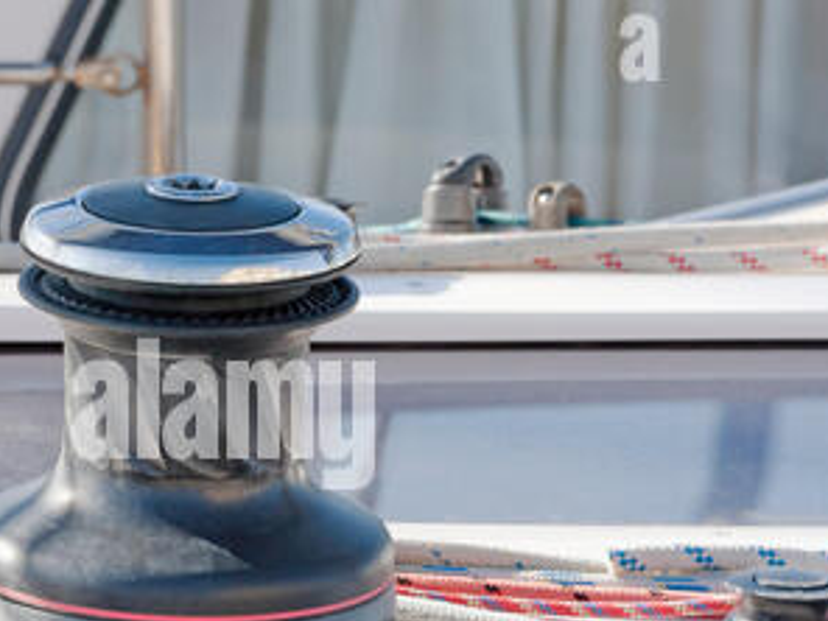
<question>Camera distance of the black winch drum located at (194,518)? In meters, please. Return JSON.</question>
<answer>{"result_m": 1.26}</answer>
<question>Report the depth value at the winch top cap located at (191,236). In meters, please. Return JSON.</question>
<answer>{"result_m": 1.25}</answer>
<question>Measure the winch top cap located at (191,236) to the black winch drum located at (194,518), straight line. In meters, please. Return JSON.</question>
<answer>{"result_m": 0.11}</answer>
<question>How far is the point at (174,309) from the point at (135,379)? In meters, please. Return JSON.</question>
<answer>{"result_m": 0.04}</answer>
<question>Please give distance of the point at (74,507) from the point at (731,502). In meters, please. Return JSON.</question>
<answer>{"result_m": 0.53}</answer>
